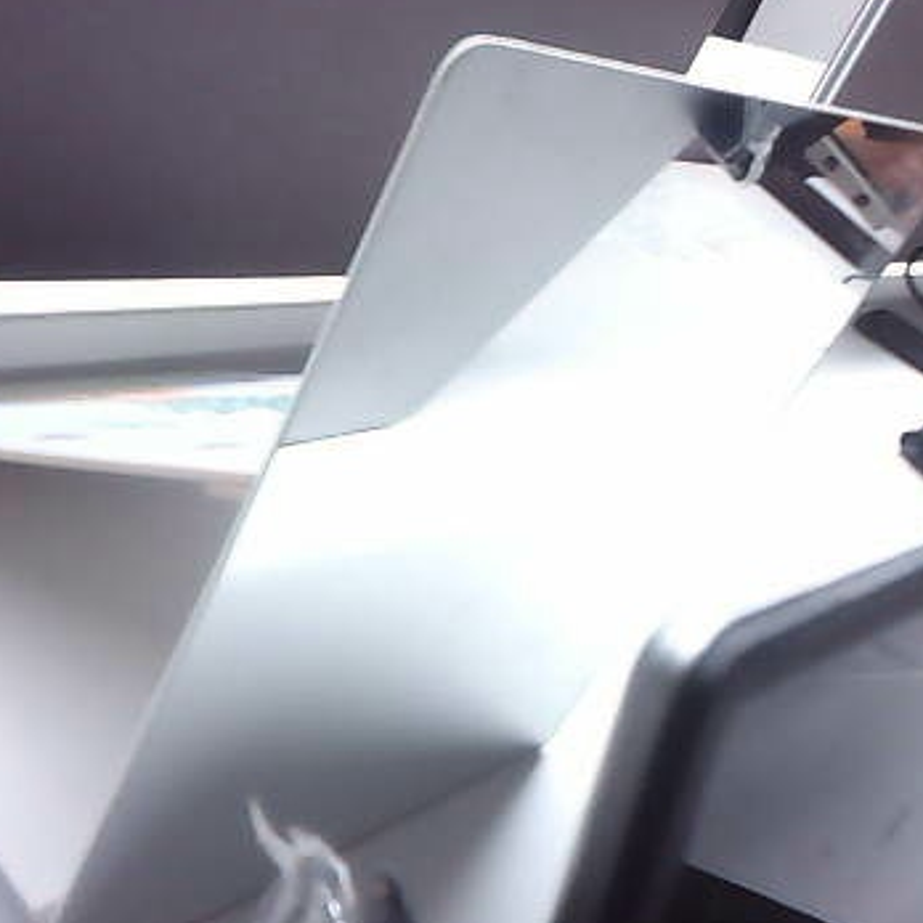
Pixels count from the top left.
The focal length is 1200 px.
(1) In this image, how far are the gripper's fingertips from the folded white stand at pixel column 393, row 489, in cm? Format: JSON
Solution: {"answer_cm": 12.5}
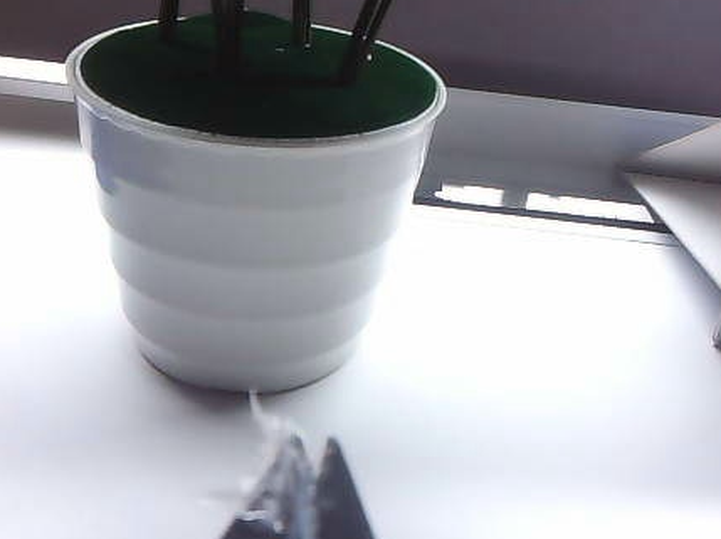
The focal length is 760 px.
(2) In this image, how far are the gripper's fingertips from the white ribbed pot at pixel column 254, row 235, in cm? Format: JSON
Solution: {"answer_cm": 19.9}
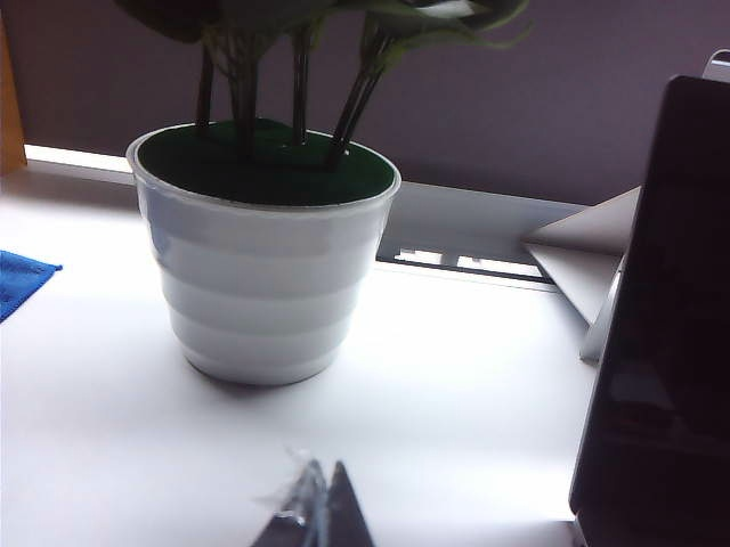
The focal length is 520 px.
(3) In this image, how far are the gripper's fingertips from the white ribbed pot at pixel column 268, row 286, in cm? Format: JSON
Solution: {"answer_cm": 19.7}
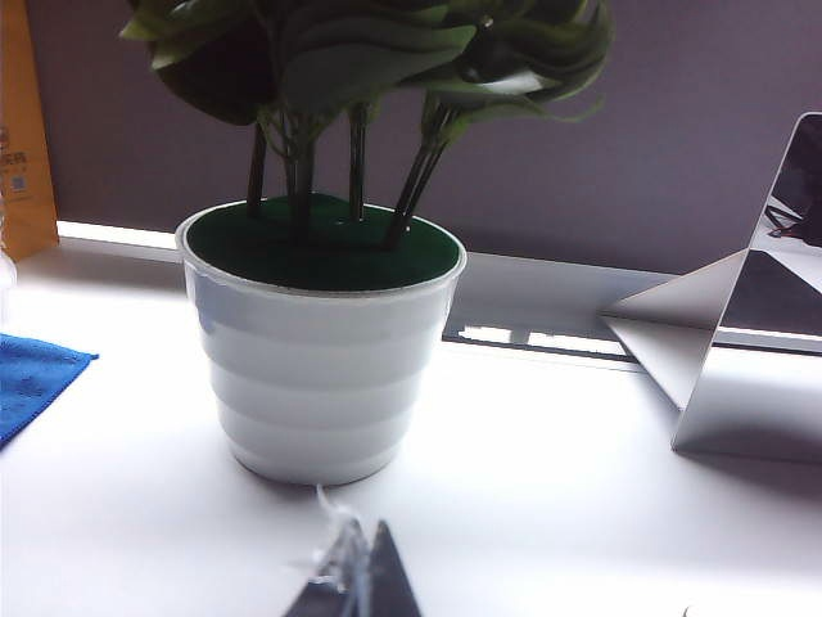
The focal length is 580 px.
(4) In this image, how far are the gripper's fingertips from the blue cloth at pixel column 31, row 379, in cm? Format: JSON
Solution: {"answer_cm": 39.3}
